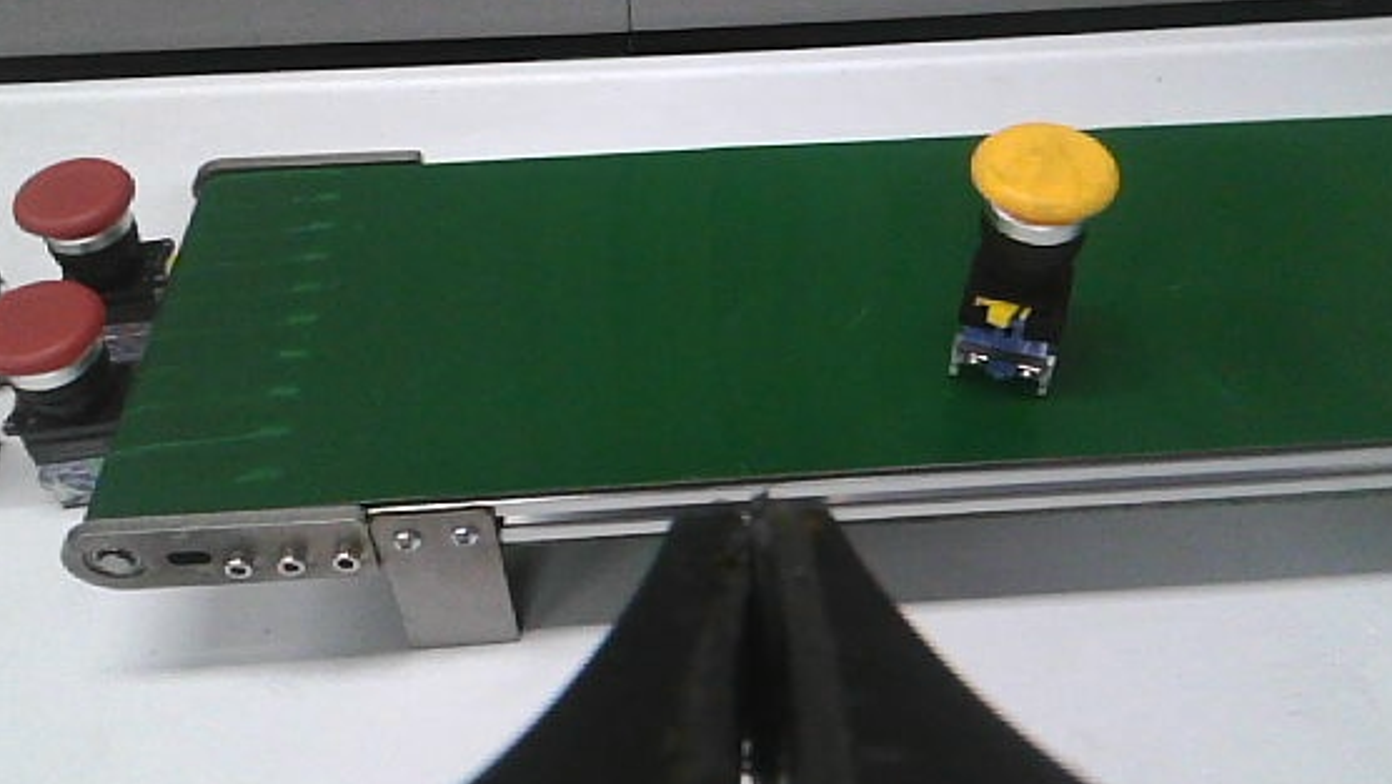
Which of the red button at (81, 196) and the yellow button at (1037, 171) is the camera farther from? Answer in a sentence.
Of the red button at (81, 196) and the yellow button at (1037, 171), the more remote from the camera is the red button.
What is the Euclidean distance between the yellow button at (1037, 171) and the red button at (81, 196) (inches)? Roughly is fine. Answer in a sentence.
distance from the yellow button at (1037, 171) to the red button at (81, 196) is roughly 12 in
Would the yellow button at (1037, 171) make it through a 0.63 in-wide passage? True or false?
False
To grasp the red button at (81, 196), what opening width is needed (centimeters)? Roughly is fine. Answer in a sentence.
The width of the red button at (81, 196) is 4 cm.
